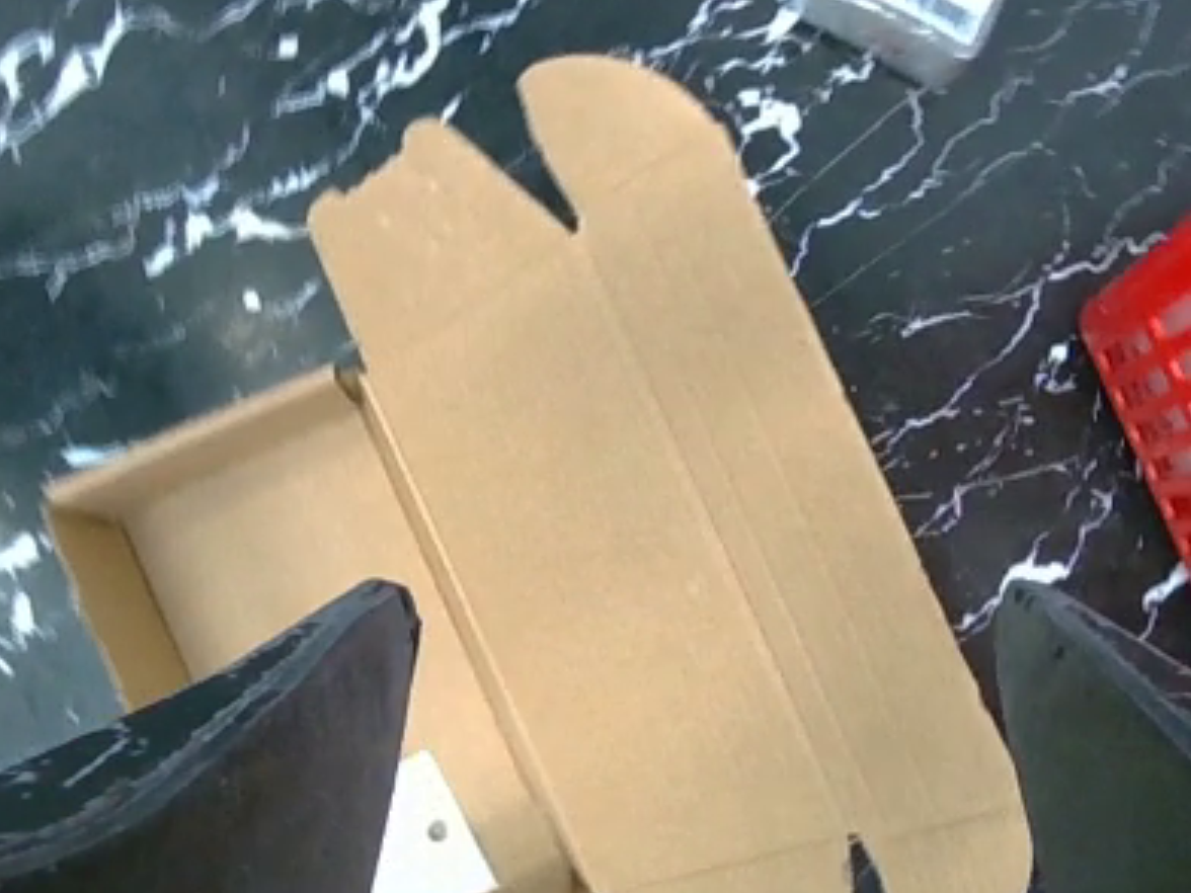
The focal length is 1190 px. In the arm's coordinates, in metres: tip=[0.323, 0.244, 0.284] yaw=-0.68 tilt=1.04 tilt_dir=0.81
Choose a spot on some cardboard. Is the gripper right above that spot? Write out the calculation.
Cardboard: at (694, 681)
Spot straight below the gripper: (632, 638)
Error right in the picture ≈ 0.016 m
Error up in the picture ≈ -0.012 m
Picture right, in the arm's axes = (cos(yaw), sin(yaw)) = (cos(-0.68), sin(-0.68)) = (0.778, -0.629)
Picture up, in the arm's axes = (-sin(yaw), cos(yaw)) = (0.629, 0.778)
Move = error right × picture right + error up × picture up = 0.016 × (0.778, -0.629) + (-0.012) × (0.629, 0.778) = (0.005, -0.019) m
New position = tip + move = (0.323, 0.244) + (0.005, -0.019) = (0.328, 0.225) m
Length of the move = √(0.005² + (-0.019)²) = 0.01965 m
Lined up (within 0.02 m)? 0.01965 < 0.02, so yes
